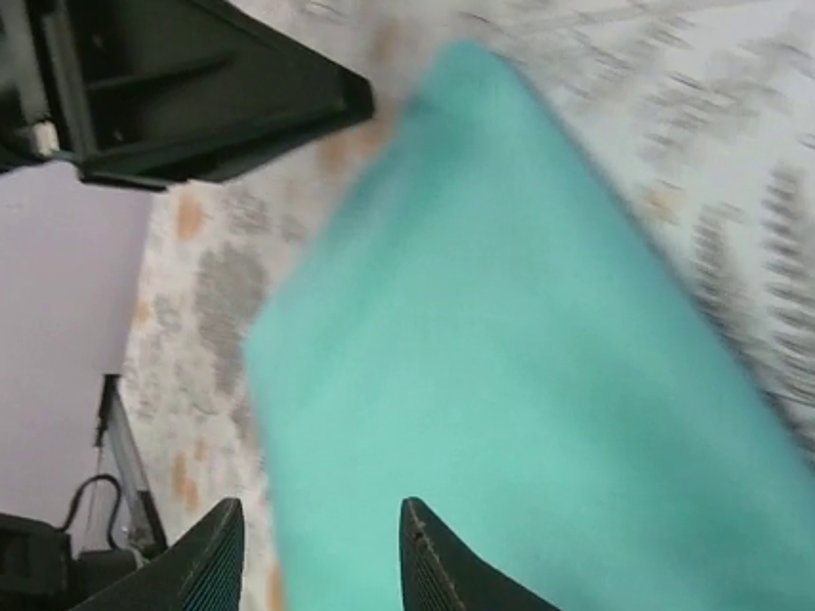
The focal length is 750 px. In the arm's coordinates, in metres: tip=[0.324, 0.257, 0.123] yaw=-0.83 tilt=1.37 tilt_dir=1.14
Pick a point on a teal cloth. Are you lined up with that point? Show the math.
Teal cloth: at (485, 350)
Where the gripper would land if lowered vertically: (617, 534)
Error right in the image ≈ -0.044 m
Error up in the image ≈ 0.062 m
Image right, in the arm's axes = (cos(yaw), sin(yaw)) = (cos(-0.83), sin(-0.83)) = (0.675, -0.738)
Image up, in the arm's axes = (-sin(yaw), cos(yaw)) = (0.738, 0.675)
Move = error right × image right + error up × image up = -0.044 × (0.675, -0.738) + 0.062 × (0.738, 0.675) = (0.016, 0.074) m
Goal = tip + move = (0.324, 0.257) + (0.016, 0.074) = (0.340, 0.331) m
Length of the move = √(0.016² + 0.074²) = 0.076 m
Lined up (within 0.02 m)? 0.076 ≥ 0.02, so no
